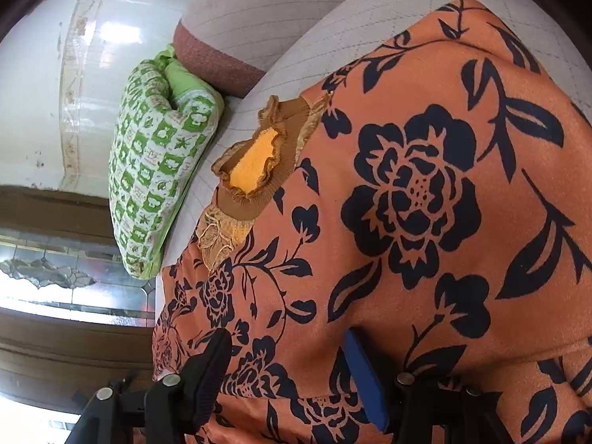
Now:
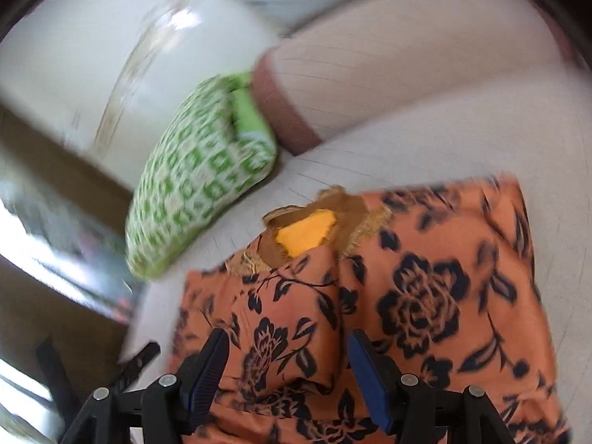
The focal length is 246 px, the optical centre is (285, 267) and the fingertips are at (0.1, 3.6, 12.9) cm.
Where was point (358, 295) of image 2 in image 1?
[317, 210]
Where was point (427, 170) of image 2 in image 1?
[374, 42]
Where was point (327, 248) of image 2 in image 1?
[278, 168]
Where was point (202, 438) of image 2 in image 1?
[208, 431]
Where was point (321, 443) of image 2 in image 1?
[321, 427]
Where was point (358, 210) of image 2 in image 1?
[299, 111]
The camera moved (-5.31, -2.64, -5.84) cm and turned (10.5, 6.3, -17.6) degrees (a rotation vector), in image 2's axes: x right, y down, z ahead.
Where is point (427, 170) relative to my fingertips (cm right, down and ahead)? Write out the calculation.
In image 1: (374, 42)
Lens distortion: too large to triangulate
Depth by eye ~ 23.3 cm
Right of the camera ~ 16.4 cm
Down from the camera ~ -11.2 cm
Offset = (right, down, depth) - fingertips = (16.4, -11.2, 23.3) - (0.1, 3.6, 12.9) = (16.3, -14.8, 10.4) cm
Would closing now pinch that exact spot? no
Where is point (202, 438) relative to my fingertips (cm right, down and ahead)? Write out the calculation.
In image 1: (208, 431)
Lens distortion: too large to triangulate
Depth by eye ~ 21.0 cm
Right of the camera ~ -9.1 cm
Down from the camera ~ 18.8 cm
Offset = (right, down, depth) - fingertips = (-9.1, 18.8, 21.0) - (0.1, 3.6, 12.9) = (-9.2, 15.2, 8.1) cm
Would closing now pinch that exact spot? no
